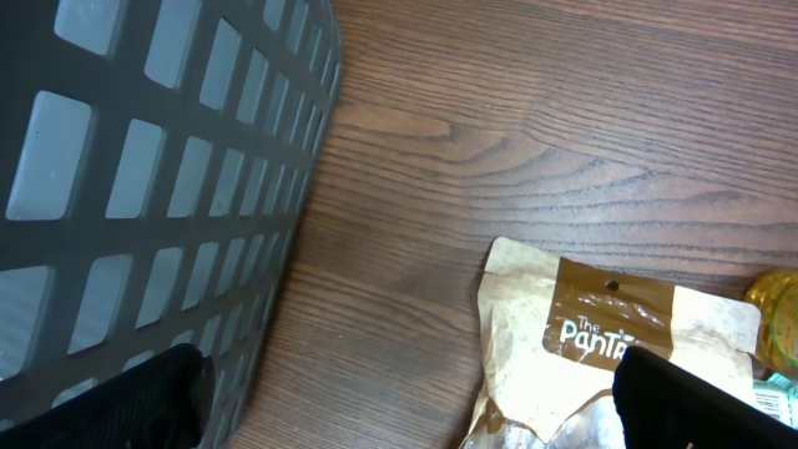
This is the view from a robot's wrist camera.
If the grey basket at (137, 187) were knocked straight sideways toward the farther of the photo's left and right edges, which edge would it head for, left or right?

Right.

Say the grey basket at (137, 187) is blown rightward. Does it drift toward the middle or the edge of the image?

The middle.

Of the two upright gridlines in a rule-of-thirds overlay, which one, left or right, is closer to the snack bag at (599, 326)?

Right.

